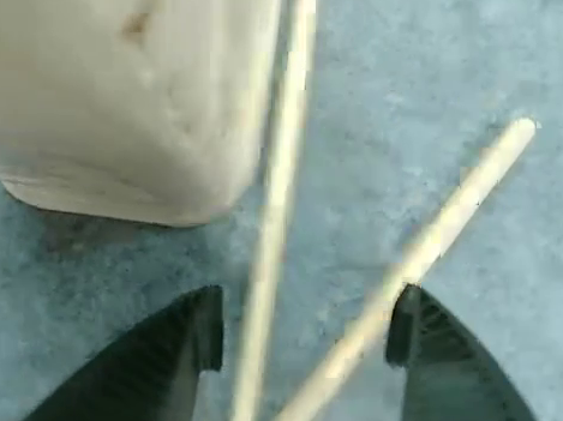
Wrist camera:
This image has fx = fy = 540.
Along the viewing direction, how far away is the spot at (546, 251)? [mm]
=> 141 mm.
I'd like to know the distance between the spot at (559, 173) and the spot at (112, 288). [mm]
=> 120 mm.
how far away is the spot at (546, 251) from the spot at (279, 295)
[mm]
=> 69 mm.
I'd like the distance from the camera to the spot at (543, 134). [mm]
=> 140 mm.
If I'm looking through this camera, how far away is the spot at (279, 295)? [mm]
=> 143 mm.
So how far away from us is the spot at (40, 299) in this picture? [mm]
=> 145 mm.
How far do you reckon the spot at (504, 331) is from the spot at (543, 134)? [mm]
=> 51 mm.
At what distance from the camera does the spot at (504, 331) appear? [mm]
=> 142 mm.
